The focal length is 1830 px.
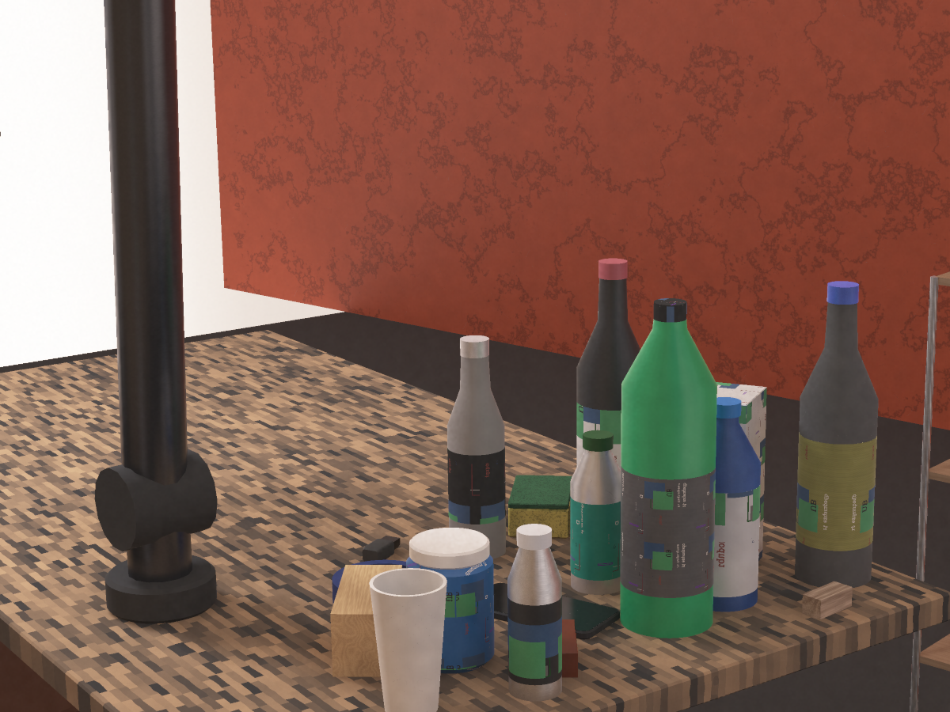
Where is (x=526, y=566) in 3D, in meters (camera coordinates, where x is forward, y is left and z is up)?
(1.553, -0.043, -0.178)

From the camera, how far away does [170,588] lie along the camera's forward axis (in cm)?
174.9

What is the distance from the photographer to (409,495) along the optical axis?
2.117 metres

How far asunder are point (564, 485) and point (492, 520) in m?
0.147

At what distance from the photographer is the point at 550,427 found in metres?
5.334

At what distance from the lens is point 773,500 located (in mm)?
4672

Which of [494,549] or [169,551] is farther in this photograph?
[494,549]

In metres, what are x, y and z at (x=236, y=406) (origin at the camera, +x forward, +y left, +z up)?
(2.498, 0.326, -0.069)

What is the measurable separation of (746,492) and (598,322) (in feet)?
0.906

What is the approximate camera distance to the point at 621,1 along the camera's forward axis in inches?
225.51

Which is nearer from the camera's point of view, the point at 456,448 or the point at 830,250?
the point at 456,448

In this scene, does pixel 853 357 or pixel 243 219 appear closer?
pixel 853 357

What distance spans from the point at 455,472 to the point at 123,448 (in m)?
0.350

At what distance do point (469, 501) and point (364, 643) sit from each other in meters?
0.305

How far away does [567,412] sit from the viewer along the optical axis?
5485 millimetres

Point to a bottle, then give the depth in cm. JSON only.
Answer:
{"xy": [476, 450], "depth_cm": 187.8}

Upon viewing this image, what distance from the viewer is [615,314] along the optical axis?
1904mm

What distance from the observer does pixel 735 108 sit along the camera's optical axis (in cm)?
552.5

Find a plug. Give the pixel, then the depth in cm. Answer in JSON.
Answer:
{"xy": [381, 548], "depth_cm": 190.3}
